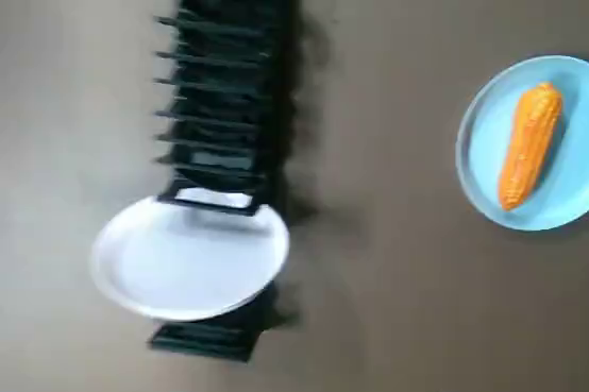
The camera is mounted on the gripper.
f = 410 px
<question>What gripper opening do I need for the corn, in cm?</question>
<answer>The width of the corn is 4 cm.</answer>
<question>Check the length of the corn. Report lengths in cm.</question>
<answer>The longest side of the corn is approximately 13 cm.</answer>
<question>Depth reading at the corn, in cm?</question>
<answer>The corn lies at roughly 42 cm from the camera.</answer>
